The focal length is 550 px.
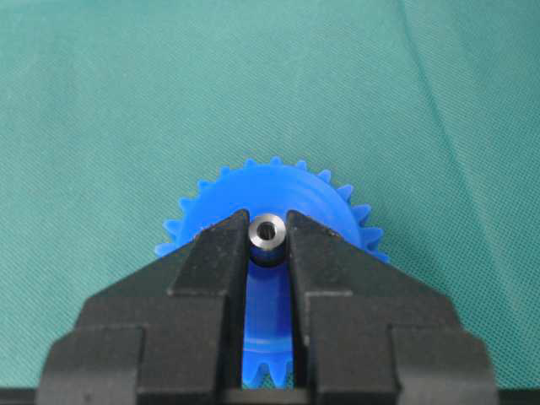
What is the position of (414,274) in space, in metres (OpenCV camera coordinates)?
(0.057, 0.025, 0.211)

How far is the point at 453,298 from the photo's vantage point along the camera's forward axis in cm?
20.6

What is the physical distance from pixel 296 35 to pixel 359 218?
0.113 meters

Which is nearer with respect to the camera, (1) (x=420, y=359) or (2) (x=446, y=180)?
(1) (x=420, y=359)

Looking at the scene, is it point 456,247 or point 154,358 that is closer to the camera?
point 154,358

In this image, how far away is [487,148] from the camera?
0.232 metres

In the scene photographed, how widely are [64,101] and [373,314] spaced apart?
20.5 centimetres

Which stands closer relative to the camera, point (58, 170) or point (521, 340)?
point (521, 340)

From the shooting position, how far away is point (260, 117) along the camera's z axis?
0.796 feet

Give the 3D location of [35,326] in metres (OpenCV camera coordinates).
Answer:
(-0.088, 0.044, 0.209)

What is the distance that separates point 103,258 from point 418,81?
0.515 feet

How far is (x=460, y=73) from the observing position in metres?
0.248

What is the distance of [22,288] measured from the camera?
0.215 metres

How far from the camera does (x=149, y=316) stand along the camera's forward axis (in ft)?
0.288

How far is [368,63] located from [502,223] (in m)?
0.093

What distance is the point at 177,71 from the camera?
0.834ft

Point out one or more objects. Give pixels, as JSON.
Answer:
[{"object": "shaft", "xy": [268, 232]}]

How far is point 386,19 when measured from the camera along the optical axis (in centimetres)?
26.2
